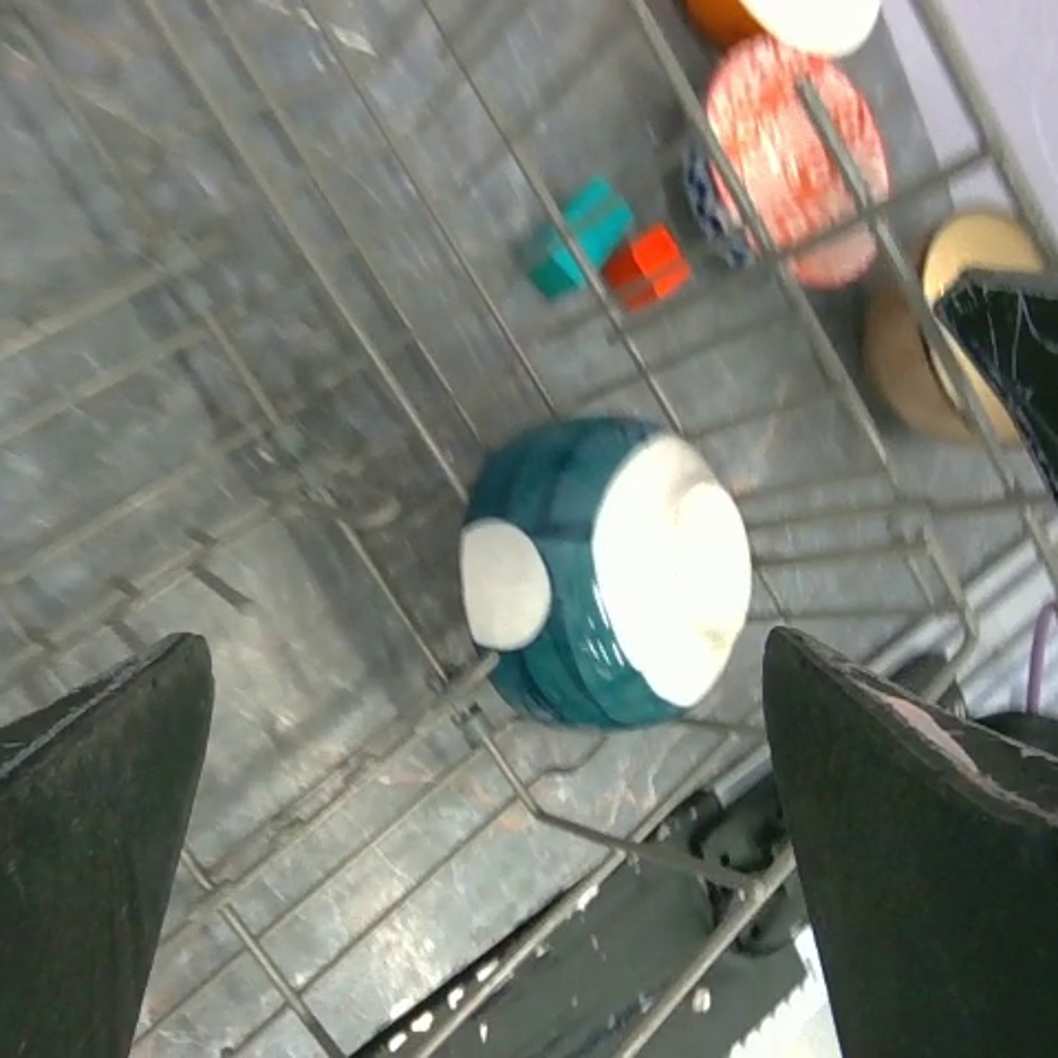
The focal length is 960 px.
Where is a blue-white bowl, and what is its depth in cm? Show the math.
Location: (607, 563)
Opposite edges: (606, 417), (606, 726)
Apparent size = 726 − 417 = 309 px
Physical size ≈ 10.2 cm
Depth = focal length × physical size / apparent size = 960 × 10.2 / 309 = 31.7 cm
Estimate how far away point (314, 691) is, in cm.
37.6
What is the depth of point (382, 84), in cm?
41.2
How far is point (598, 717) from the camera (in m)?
0.31
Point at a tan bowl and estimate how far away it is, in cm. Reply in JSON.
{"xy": [984, 241], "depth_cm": 48.9}
